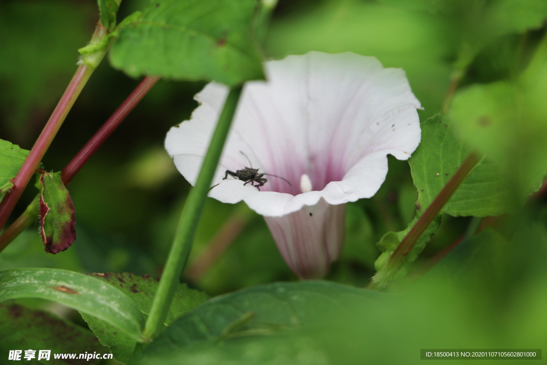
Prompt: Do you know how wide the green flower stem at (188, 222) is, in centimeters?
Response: Just about 0.3 cm.

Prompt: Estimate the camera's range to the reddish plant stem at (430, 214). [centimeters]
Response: About 12.0 cm.

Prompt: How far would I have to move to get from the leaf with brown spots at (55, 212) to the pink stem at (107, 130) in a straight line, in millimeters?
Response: I get 21 mm.

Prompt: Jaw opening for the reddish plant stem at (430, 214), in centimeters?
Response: About 0.2 cm across.

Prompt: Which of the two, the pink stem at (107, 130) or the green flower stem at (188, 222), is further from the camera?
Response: I think the pink stem.

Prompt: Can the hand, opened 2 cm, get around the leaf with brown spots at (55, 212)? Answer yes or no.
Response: yes

